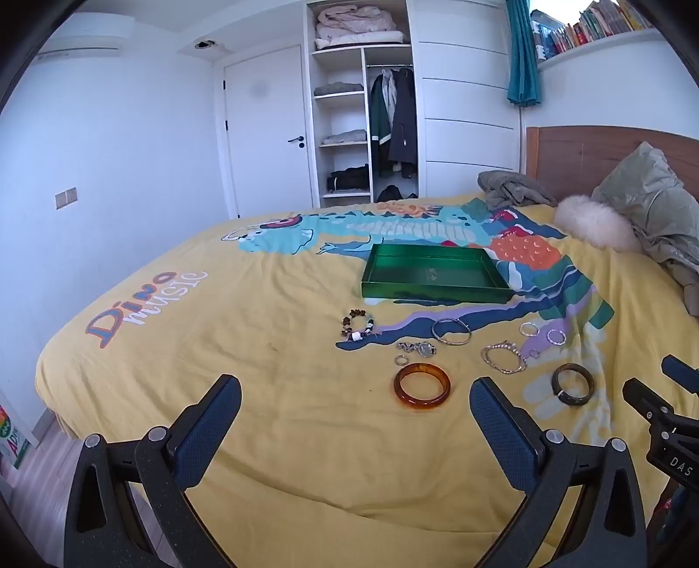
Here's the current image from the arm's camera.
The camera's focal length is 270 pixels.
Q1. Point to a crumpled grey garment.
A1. column 511, row 187

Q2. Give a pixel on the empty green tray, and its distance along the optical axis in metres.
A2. column 437, row 291, 0.501 m

